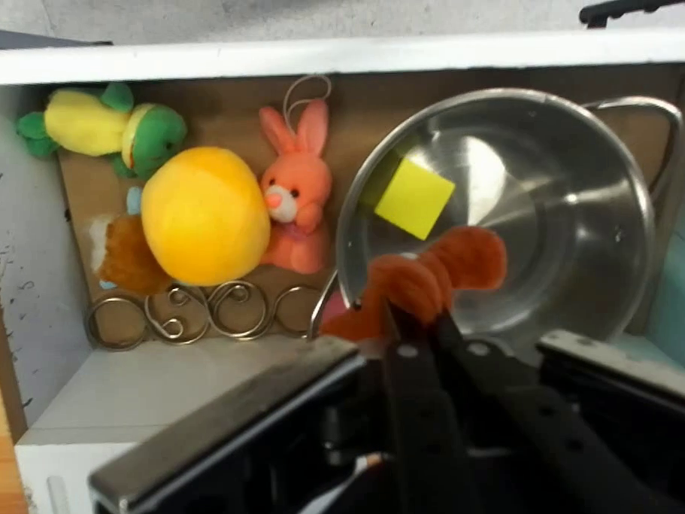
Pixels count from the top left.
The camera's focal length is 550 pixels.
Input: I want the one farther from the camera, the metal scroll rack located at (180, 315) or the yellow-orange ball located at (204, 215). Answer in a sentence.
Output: Between the metal scroll rack located at (180, 315) and the yellow-orange ball located at (204, 215), the more distant from the lens is the metal scroll rack.
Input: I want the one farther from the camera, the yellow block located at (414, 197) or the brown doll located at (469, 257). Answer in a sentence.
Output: Between the yellow block located at (414, 197) and the brown doll located at (469, 257), the more distant from the lens is the yellow block.
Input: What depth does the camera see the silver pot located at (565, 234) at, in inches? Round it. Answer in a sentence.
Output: The silver pot located at (565, 234) sits 11 inches from the camera.
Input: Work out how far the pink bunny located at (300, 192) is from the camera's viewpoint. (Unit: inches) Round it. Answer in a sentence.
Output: The distance from the camera to the pink bunny located at (300, 192) is 10 inches.
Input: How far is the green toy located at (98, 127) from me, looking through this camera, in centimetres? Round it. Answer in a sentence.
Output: From the lens, the green toy located at (98, 127) is about 26 centimetres away.
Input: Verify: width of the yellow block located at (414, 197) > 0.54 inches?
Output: Yes
